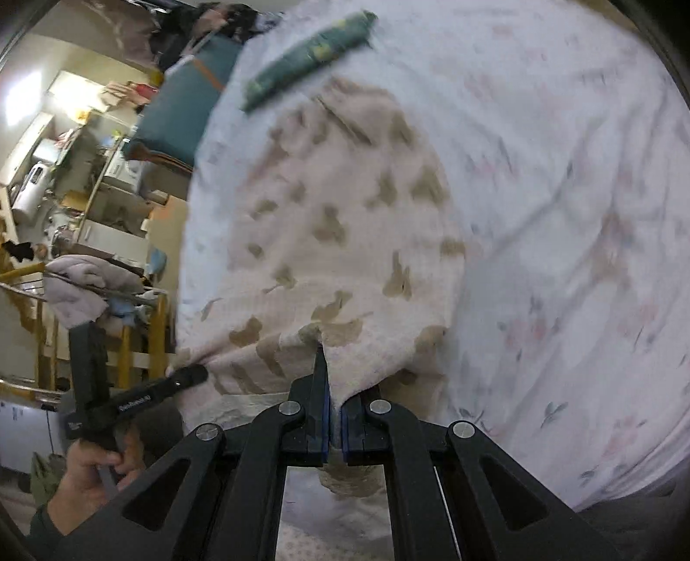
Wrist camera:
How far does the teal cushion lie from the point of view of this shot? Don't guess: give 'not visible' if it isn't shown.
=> 50.7cm.
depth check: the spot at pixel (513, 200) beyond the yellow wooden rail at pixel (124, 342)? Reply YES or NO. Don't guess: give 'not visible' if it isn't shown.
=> NO
